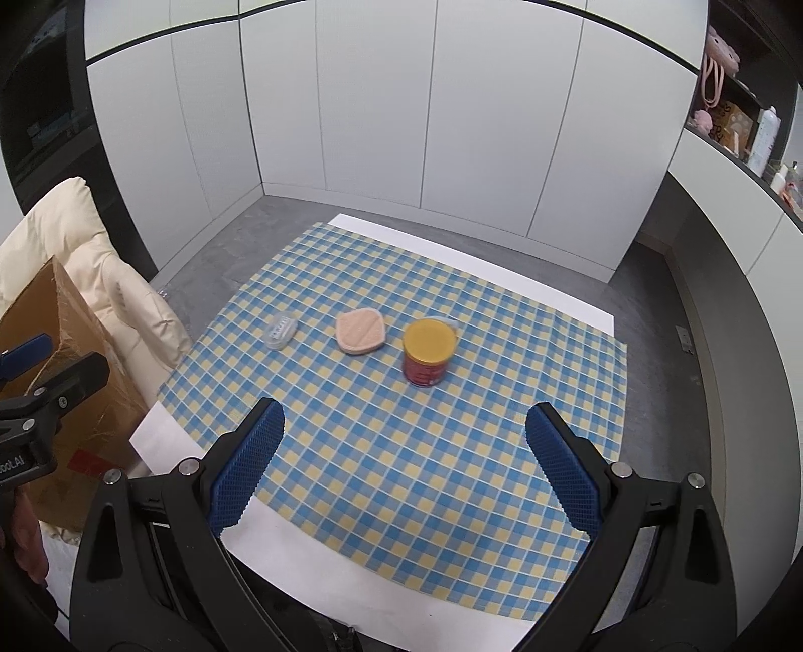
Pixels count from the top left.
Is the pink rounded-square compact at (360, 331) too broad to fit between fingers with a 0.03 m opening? yes
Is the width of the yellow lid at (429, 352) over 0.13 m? no
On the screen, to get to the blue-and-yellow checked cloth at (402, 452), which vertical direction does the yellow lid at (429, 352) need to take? down
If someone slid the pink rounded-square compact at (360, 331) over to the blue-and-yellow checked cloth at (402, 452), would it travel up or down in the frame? down
